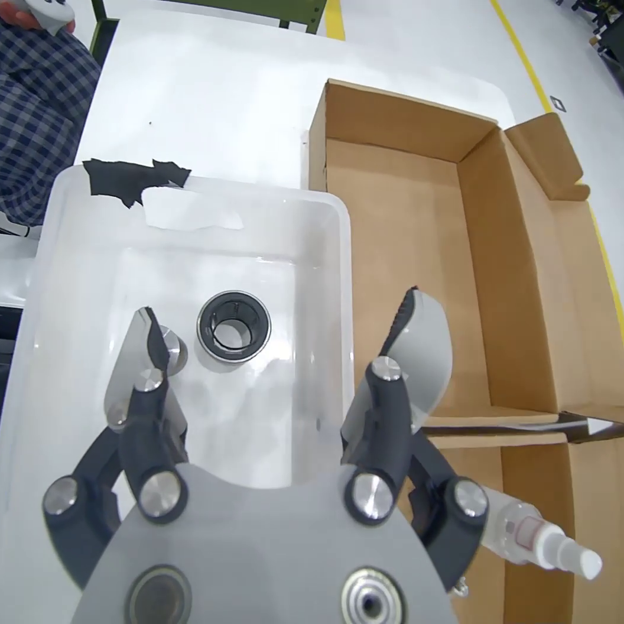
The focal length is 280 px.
Judging by the image, how wide do you think the cylindrical bearing @ 240,312 is?
Answer:
About 5.1 centimetres.
